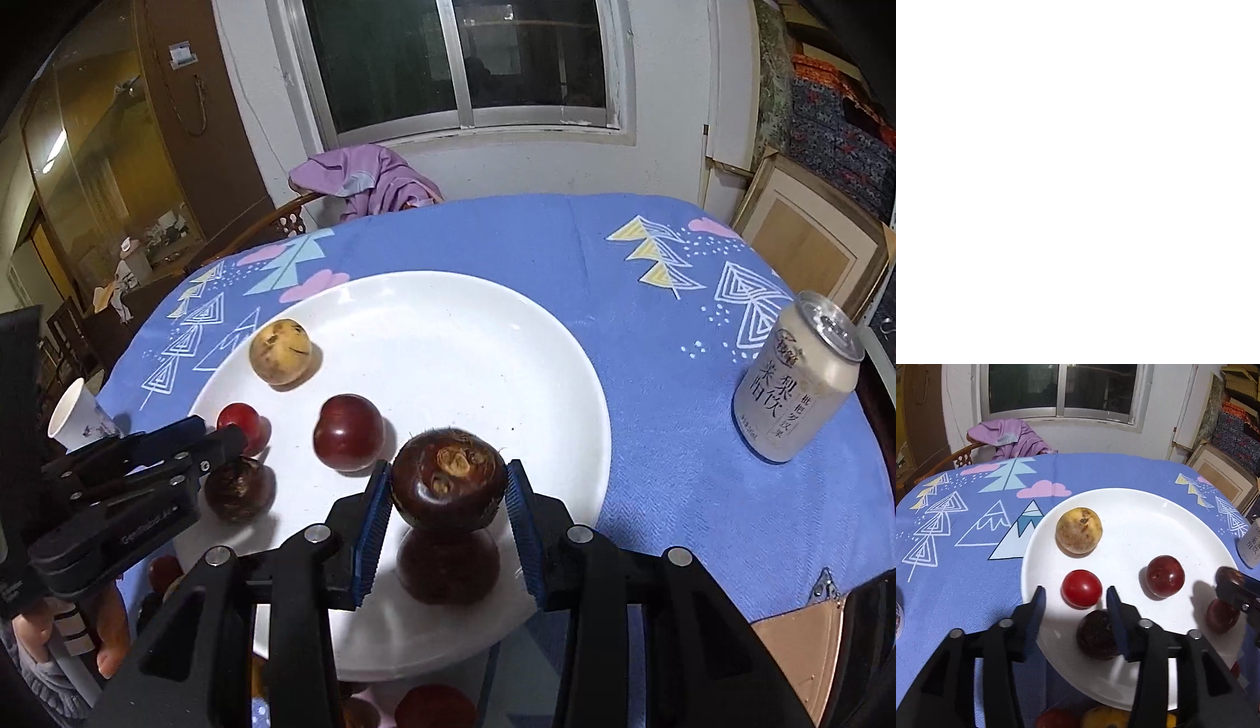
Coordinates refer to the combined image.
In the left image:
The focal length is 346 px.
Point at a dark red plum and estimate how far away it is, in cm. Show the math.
Pixel: (349, 433)
Edges: (316, 423), (383, 445)
Span in the image = sqrt((383 - 316)^2 + (445 - 423)^2) = 71 px
Physical span ≈ 3.5 cm
Distance = focal length * physical span / span in the image = 346 * 3.5 / 71 = 17.1 cm
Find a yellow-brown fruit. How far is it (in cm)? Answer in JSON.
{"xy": [280, 351], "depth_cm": 20.7}
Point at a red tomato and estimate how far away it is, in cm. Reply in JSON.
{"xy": [239, 421], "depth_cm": 17.7}
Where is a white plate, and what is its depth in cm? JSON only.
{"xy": [448, 325], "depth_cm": 23.5}
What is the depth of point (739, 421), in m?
0.15
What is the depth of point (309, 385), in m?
0.23
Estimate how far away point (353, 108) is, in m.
0.98
